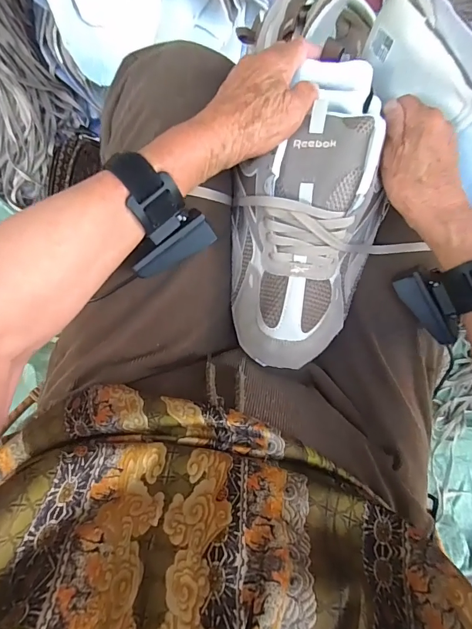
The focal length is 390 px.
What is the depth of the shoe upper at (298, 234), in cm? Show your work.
Edge pixels: (307, 61), (307, 363)
Physical size ≈ 25.7 cm
Size in the image = 363 - 61 = 302 px
Depth = focal length × physical size / size in the image = 390 × 25.7 / 302 = 33.2 cm
